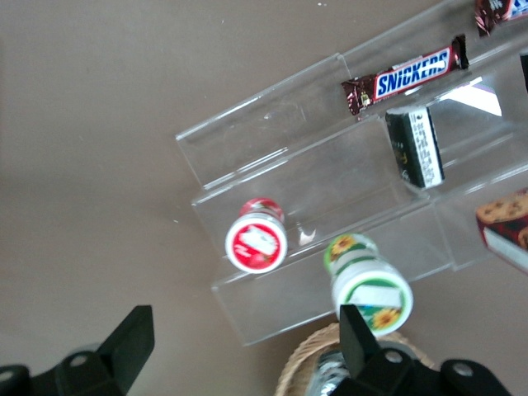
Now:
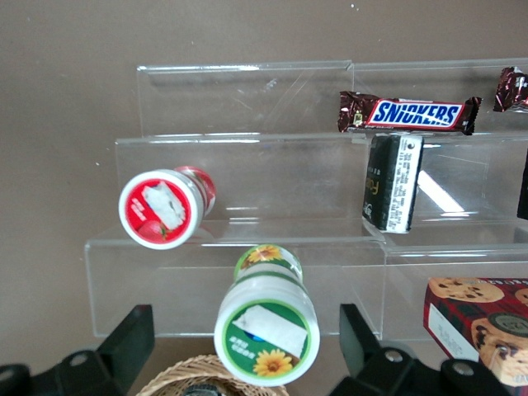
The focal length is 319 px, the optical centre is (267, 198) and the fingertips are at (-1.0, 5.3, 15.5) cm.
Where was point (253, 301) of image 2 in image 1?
[355, 284]
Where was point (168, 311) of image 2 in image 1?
[288, 310]
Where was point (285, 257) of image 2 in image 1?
[358, 240]
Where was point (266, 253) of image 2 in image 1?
[343, 244]
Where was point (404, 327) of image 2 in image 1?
[471, 252]
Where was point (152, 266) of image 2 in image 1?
[263, 283]
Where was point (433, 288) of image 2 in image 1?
[481, 218]
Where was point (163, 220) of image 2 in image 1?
[263, 251]
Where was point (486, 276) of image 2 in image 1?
[524, 186]
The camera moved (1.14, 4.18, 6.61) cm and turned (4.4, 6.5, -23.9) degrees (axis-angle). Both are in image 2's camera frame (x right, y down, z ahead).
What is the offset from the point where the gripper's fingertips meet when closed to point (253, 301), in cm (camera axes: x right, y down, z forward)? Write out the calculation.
Same point in image 1: (355, 284)
Lens distortion: small
With the camera's turn undone = (355, 284) rotated by (-4.4, -6.5, 23.9) degrees = (273, 330)
Disparity in y = 330 - 301 = 29 px
Pixels from centre = 330 - 198 = 132 px
Depth = (focal length * move down - pixels from centre * move ahead) / disparity = (319 * 4.18 - 132 * 6.61) / 29 = (1333.42 - 872.52) / 29 = 460.9 / 29 = 15.9 cm
Right of the camera = (x - centre x) * depth / focal length = (253 - 267) * 15.9 / 319 = -0.7 cm
Down from the camera = (y - centre y) * depth / focal length = (301 - 198) * 15.9 / 319 = 5.1 cm
From the fingertips = (right, down, depth) - fingertips = (-0.7, 5.1, 15.9) - (-1.0, 5.3, 15.5) = (0.3, -0.2, 0.4) cm
Between the fingers? yes
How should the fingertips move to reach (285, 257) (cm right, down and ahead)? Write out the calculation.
Same point in image 1: (358, 240)
Lens distortion: small
With the camera's turn undone = (358, 240) rotated by (-4.4, -6.5, 23.9) degrees = (293, 289)
Disparity in y = 289 - 257 = 32 px
Pixels from centre = 289 - 198 = 91 px
Depth = (focal length * move down - pixels from centre * move ahead) / disparity = (319 * 4.18 - 91 * 6.61) / 32 = (1333.42 - 601.51) / 32 = 731.91 / 32 = 22.9 cm
Right of the camera = (x - centre x) * depth / focal length = (285 - 267) * 22.9 / 319 = 1.3 cm
Down from the camera = (y - centre y) * depth / focal length = (257 - 198) * 22.9 / 319 = 4.2 cm
From the fingertips = (right, down, depth) - fingertips = (1.3, 4.2, 22.9) - (-1.0, 5.3, 15.5) = (2.3, -1.1, 7.4) cm
Between the fingers? no
